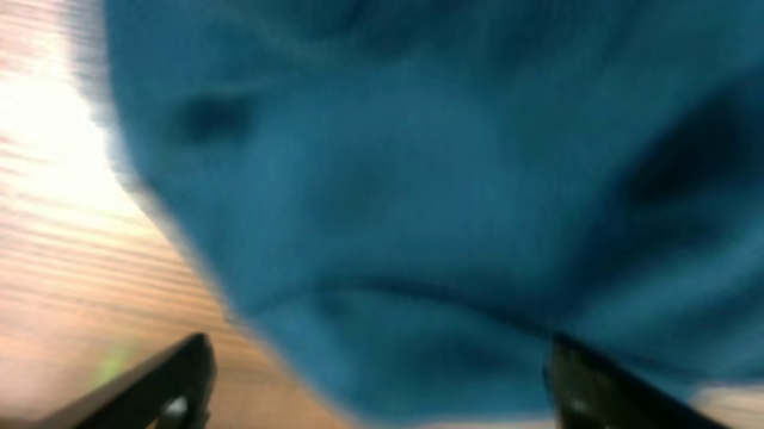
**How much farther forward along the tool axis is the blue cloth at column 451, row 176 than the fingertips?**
4.3 cm

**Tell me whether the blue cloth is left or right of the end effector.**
right

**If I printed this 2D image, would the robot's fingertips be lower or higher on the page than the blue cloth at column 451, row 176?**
lower

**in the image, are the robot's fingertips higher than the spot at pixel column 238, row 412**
yes

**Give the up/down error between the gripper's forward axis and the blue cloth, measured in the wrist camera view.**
up: 3.0 cm

